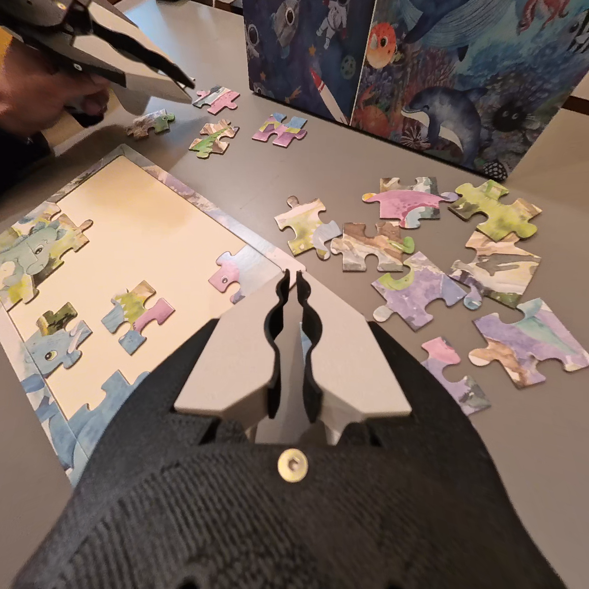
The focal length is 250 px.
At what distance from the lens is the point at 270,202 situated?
236 mm

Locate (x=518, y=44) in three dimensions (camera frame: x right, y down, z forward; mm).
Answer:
(144, -160, 158)

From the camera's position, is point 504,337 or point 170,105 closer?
point 504,337

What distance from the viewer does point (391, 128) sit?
234 mm

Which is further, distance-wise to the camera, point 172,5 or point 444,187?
point 172,5

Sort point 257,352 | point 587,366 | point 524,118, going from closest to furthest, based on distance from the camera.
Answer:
1. point 257,352
2. point 587,366
3. point 524,118

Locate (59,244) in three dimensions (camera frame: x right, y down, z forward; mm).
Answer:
(-240, -51, 252)

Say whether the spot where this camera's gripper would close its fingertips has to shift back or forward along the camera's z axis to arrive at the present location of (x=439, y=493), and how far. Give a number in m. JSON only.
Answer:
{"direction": "back", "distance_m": 0.107}

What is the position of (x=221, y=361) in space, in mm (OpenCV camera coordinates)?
(-23, 21, 77)

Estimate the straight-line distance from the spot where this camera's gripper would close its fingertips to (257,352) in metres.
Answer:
0.08

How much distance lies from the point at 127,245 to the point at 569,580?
362mm

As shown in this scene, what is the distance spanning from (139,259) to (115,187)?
114 millimetres

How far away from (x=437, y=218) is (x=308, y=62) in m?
0.20

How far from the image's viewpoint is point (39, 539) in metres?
0.15

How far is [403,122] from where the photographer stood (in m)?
0.23

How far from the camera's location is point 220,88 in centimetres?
32.5

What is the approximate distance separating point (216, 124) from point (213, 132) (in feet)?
0.06

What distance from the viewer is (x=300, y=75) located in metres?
0.26

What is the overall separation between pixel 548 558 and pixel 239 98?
0.46 m

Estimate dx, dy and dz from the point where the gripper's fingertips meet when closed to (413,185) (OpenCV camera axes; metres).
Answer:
(0.104, -0.082, 0.064)

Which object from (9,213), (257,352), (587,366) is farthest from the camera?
(9,213)

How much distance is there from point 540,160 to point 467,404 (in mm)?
215

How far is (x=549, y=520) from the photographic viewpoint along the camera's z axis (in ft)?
0.40

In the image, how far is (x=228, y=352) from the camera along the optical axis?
8.0 cm

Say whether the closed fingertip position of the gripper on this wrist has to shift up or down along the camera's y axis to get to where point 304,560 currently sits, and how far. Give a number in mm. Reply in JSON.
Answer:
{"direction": "down", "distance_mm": 56}

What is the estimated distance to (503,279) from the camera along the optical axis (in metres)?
0.17

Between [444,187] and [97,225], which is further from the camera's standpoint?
[97,225]
